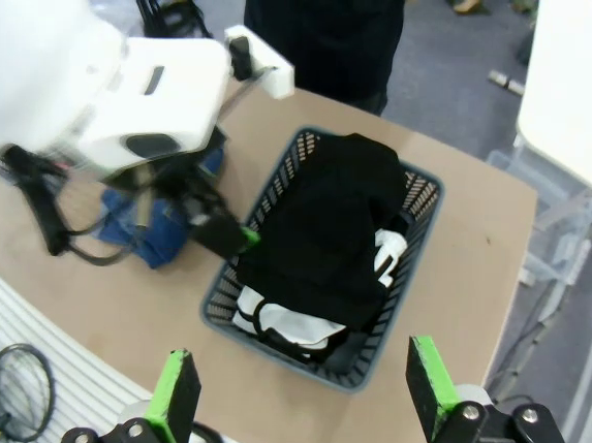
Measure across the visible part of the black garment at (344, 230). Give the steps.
Physical size ≈ 22.1 cm
Endpoints: (292, 309), (396, 153)
Size in the image = √((396 − 292)² + (309 − 153)²) = 187 px
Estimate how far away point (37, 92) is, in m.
0.126
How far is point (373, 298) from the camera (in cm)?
42.0
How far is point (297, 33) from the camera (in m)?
0.637
